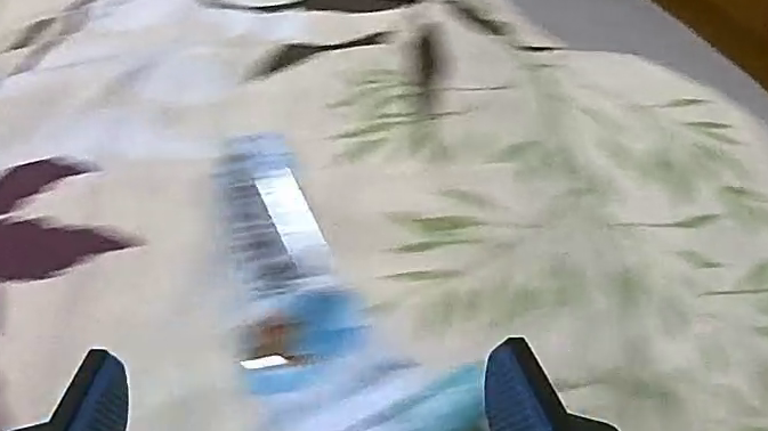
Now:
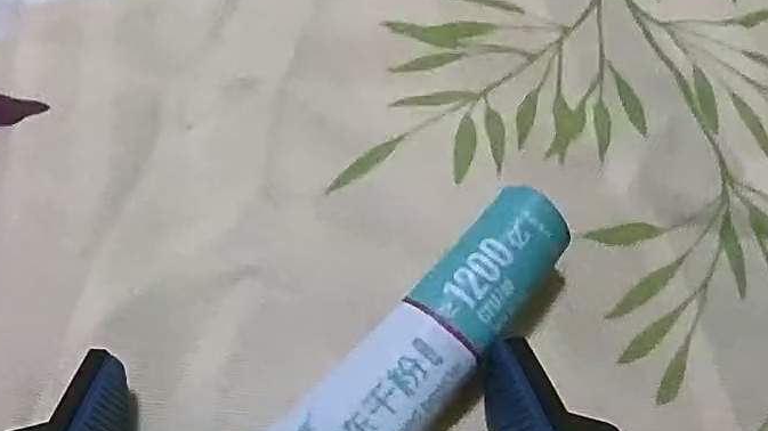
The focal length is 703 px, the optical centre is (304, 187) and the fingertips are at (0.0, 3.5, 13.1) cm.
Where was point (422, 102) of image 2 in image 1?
[416, 276]
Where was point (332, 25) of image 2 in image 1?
[356, 208]
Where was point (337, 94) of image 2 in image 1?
[354, 262]
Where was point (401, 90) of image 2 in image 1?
[401, 265]
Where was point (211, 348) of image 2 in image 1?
out of view
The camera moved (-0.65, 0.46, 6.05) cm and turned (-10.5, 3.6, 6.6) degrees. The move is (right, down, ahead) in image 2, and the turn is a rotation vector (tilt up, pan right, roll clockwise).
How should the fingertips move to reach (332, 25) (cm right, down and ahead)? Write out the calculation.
Same point in image 1: (356, 208)
Lens distortion: too large to triangulate
Depth by eye ≈ 18.0 cm
Right of the camera = (x − centre x) × depth ÷ focal length = (332 − 304) × 18.0 ÷ 703 = 0.7 cm
Down from the camera = (y − centre y) × depth ÷ focal length = (25 − 187) × 18.0 ÷ 703 = -4.1 cm
From the fingertips = (right, down, depth) − fingertips = (0.7, -4.1, 18.0) − (0.0, 3.5, 13.1) = (0.7, -7.6, 4.9) cm
Would the fingertips close on that exact spot? no
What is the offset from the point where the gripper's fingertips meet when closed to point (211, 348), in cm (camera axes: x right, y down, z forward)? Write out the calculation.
Same point in image 1: out of view, so can't triangulate
Depth by eye ≈ 12.7 cm
Right of the camera = (x − centre x) × depth ÷ focal length = (211 − 304) × 12.7 ÷ 703 = -1.7 cm
Down from the camera = (y − centre y) × depth ÷ focal length = (348 − 187) × 12.7 ÷ 703 = 2.9 cm
From the fingertips = (right, down, depth) − fingertips = (-1.7, 2.9, 12.7) − (0.0, 3.5, 13.1) = (-1.7, -0.6, -0.4) cm
Would the fingertips close on that exact spot? yes
